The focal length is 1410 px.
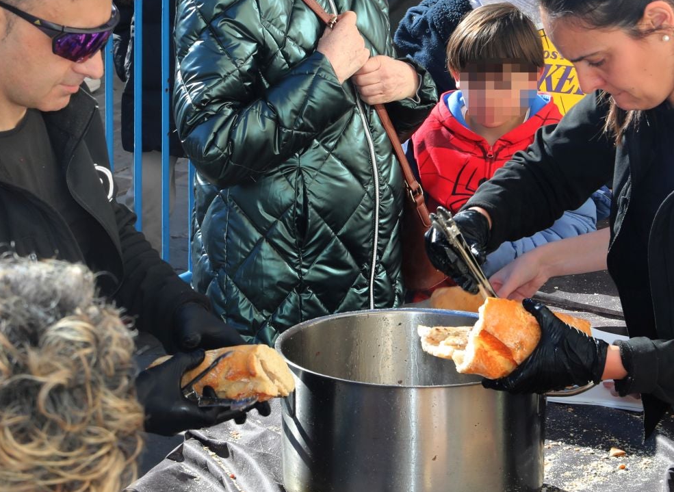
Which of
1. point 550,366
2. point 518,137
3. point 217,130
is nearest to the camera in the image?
point 550,366

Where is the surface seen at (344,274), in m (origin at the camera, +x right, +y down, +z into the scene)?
(0.02, 0.07, 3.56)

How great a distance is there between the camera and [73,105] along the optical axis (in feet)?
8.77

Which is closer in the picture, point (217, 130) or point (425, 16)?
point (217, 130)

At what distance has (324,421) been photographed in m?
2.46

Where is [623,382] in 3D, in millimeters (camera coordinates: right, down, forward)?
(513, 244, 2532)

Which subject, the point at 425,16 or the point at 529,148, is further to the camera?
the point at 425,16

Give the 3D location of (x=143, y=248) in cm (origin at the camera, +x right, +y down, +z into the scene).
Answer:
(-40, 0, 294)

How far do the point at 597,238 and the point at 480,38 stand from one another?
2.57ft

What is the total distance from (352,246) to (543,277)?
49 centimetres

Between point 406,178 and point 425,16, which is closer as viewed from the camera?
point 406,178

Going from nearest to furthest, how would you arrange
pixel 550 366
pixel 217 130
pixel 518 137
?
1. pixel 550 366
2. pixel 217 130
3. pixel 518 137

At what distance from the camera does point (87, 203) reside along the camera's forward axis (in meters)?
2.65

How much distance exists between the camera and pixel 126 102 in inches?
230

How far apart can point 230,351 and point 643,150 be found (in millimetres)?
917

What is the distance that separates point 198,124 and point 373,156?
1.67 ft

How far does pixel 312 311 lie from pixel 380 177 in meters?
0.38

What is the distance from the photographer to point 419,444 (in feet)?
7.91

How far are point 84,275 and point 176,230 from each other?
4978 millimetres

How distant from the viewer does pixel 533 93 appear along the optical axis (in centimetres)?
417

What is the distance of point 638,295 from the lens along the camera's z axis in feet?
9.43

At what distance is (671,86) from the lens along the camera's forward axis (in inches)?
102

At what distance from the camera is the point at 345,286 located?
11.7ft
